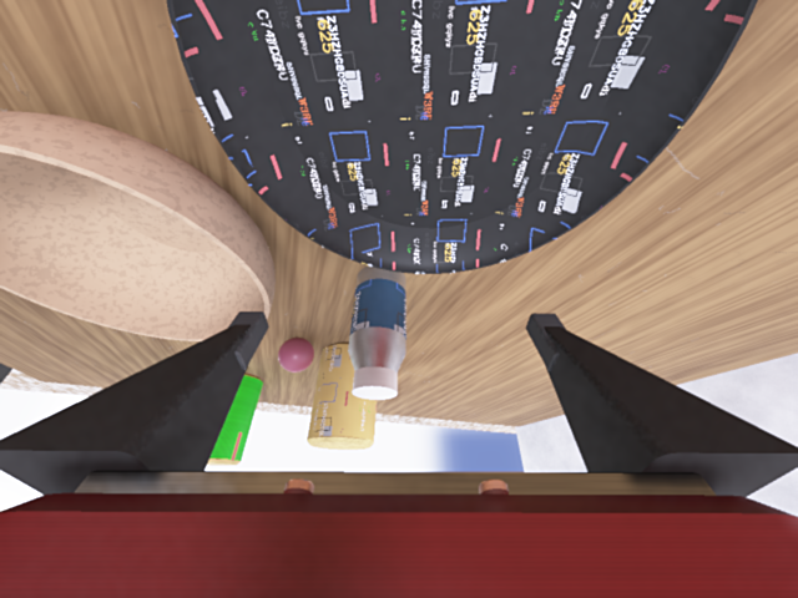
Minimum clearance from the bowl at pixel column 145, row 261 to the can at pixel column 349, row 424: 5.2 inches
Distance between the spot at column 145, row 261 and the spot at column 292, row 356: 6.1 inches
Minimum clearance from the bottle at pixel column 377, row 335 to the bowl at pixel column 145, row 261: 2.2 inches
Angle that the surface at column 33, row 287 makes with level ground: 88 deg
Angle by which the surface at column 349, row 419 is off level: 90 deg
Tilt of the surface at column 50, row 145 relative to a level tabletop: 89 deg
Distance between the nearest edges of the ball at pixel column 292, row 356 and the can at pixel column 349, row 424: 0.5 inches
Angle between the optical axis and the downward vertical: 56 deg
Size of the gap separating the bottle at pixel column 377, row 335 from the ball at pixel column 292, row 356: 4.5 inches
